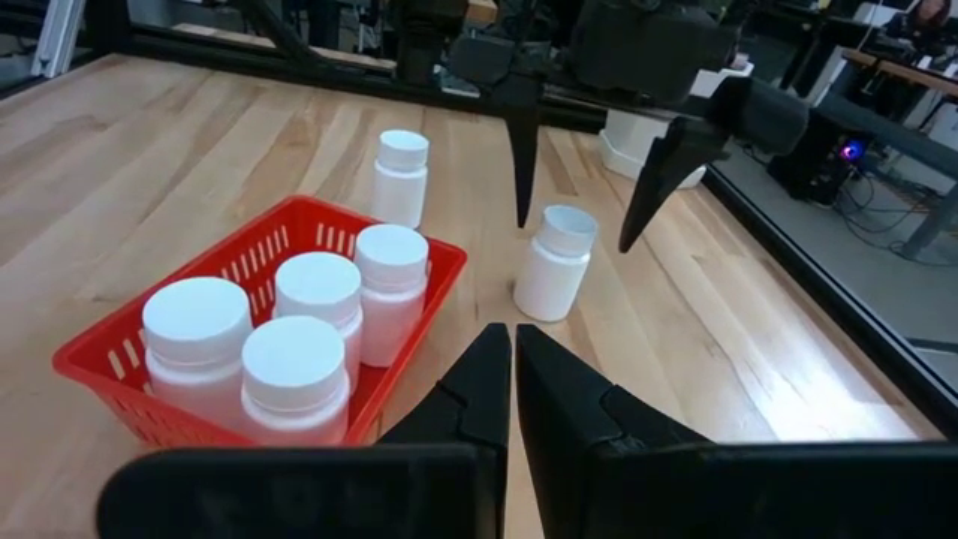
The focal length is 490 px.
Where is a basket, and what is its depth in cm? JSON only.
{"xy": [304, 225], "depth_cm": 29.1}
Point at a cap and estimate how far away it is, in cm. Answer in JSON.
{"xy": [294, 349], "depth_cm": 17.8}
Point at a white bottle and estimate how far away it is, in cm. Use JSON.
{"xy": [557, 255], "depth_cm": 30.4}
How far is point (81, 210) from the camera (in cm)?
33.1
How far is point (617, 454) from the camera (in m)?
0.056
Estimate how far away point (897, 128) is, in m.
2.846
